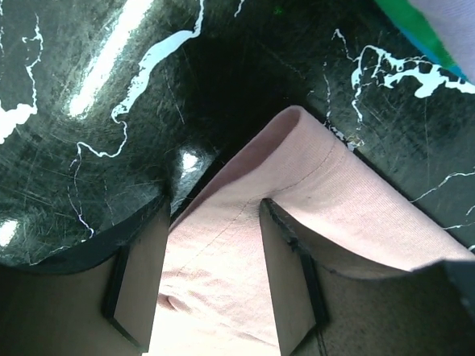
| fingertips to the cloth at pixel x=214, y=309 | 8.5 cm |
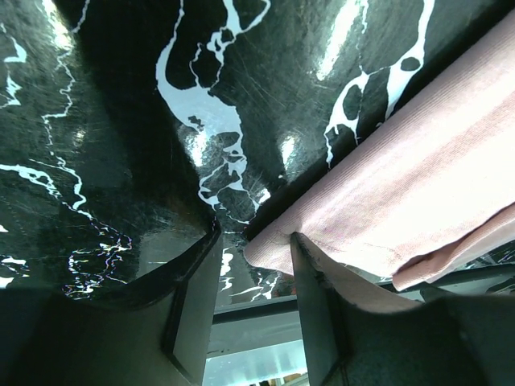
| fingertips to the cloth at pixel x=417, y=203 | 8.0 cm |
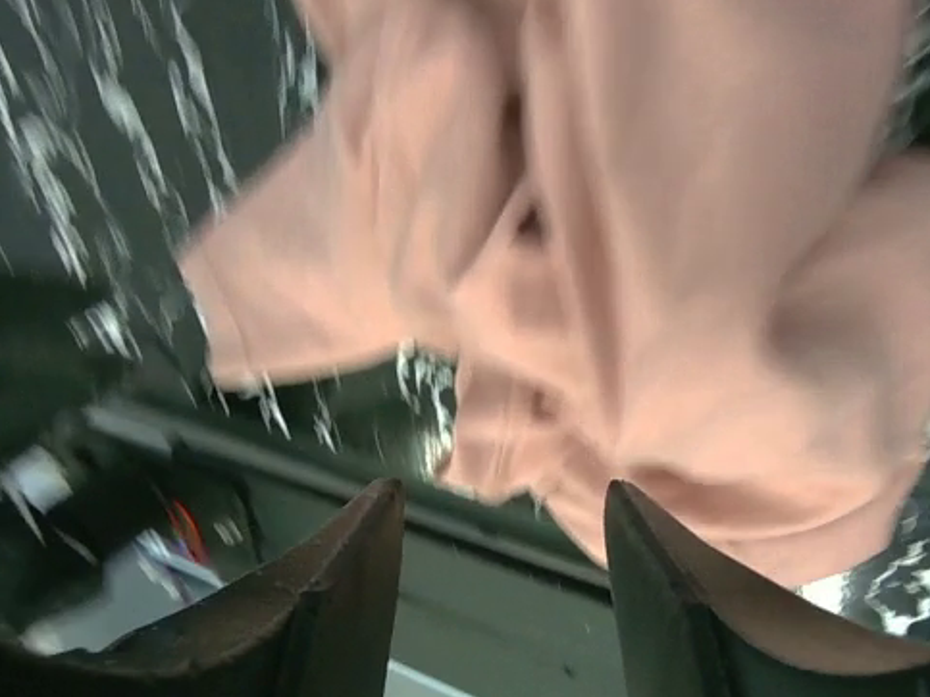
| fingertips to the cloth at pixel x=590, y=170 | 10.9 cm |
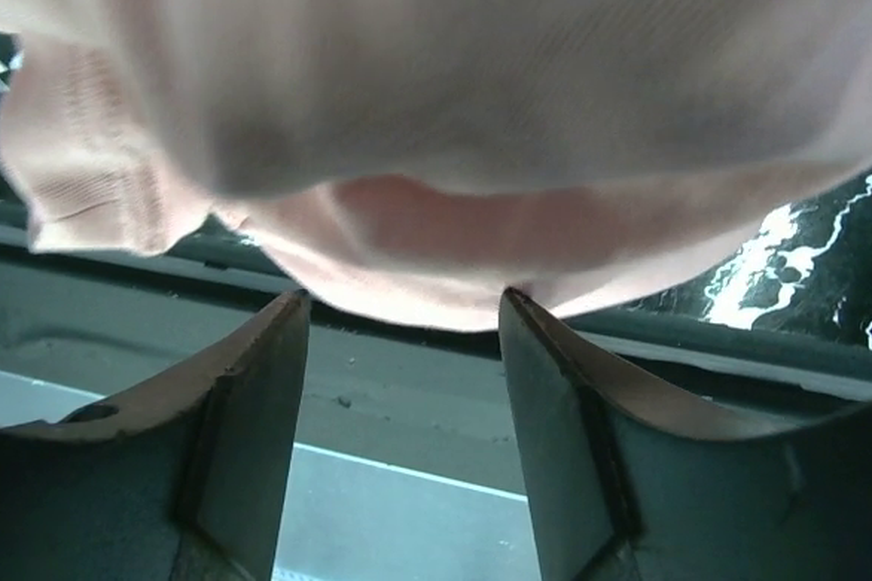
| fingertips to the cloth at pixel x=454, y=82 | 7.0 cm |
